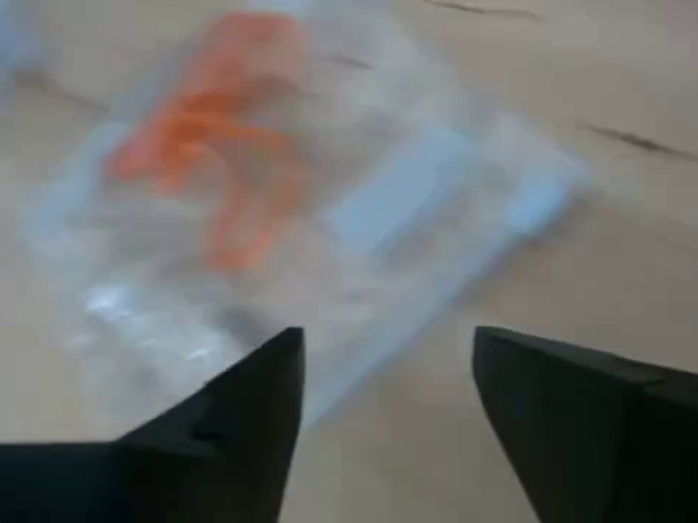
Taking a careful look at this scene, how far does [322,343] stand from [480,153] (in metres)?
0.071

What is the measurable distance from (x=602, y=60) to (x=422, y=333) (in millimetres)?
86

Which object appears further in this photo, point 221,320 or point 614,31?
point 221,320

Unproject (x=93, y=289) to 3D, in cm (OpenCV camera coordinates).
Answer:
(-10.1, 1.1, 18.3)

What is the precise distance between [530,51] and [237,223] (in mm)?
105

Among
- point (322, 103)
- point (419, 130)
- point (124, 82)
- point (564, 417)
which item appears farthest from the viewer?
point (124, 82)

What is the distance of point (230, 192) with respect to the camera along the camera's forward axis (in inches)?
6.62

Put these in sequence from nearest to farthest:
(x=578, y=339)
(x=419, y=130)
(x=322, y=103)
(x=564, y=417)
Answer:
(x=564, y=417) → (x=578, y=339) → (x=419, y=130) → (x=322, y=103)

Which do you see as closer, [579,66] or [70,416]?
[579,66]

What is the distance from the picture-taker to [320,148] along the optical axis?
15.6 centimetres

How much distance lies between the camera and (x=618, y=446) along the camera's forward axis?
0.204 ft

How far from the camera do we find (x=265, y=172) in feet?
0.538

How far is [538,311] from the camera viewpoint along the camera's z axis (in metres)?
0.114

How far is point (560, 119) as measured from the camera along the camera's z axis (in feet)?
0.406

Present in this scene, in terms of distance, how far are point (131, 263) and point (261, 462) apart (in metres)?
0.134

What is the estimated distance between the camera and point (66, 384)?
17.7cm

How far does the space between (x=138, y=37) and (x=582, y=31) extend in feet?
0.602

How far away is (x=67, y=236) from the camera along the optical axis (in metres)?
0.197

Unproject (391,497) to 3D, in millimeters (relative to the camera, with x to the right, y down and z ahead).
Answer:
(11, 59, 117)

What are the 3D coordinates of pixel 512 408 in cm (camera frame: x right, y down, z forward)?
(3.0, 2.7, 8.6)

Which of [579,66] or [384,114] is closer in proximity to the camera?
[579,66]

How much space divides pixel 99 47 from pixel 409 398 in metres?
0.216

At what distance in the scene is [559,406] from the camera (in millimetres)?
73
